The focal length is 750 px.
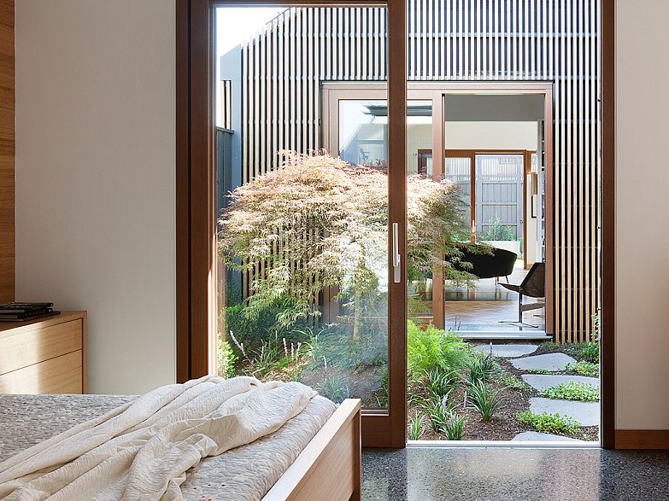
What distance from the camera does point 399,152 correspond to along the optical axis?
377 cm

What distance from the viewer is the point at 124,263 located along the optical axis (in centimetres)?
383

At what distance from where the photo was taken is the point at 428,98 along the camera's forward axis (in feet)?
20.9

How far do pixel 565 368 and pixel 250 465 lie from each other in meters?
4.61

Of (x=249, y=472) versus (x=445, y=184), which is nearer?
(x=249, y=472)

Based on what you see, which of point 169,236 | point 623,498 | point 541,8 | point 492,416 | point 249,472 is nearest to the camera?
point 249,472

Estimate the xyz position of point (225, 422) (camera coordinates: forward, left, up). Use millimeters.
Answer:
(1927, 280, -440)

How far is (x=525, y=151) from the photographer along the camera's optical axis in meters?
6.84

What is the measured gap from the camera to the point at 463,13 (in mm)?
5957

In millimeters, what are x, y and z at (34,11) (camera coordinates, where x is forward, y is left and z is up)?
(3824, 1532, 1222)

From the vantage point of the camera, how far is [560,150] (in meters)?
6.39

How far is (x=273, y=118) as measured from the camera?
12.6 ft

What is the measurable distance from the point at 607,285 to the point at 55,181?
2.82m

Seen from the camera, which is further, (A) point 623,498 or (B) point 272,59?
(B) point 272,59

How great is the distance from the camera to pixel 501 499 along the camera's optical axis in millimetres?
3097

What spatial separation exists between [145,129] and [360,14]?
1.24 metres

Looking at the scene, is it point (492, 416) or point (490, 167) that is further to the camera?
point (490, 167)

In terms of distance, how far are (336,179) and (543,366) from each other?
300 centimetres

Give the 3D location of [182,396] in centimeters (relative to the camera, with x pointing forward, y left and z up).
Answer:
(229, 46, -45)

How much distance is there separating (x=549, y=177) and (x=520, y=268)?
937mm

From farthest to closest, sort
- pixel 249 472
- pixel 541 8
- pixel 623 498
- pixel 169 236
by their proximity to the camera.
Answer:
pixel 541 8 → pixel 169 236 → pixel 623 498 → pixel 249 472

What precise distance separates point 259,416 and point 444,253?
422 centimetres

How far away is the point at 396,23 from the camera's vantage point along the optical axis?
3.77 metres
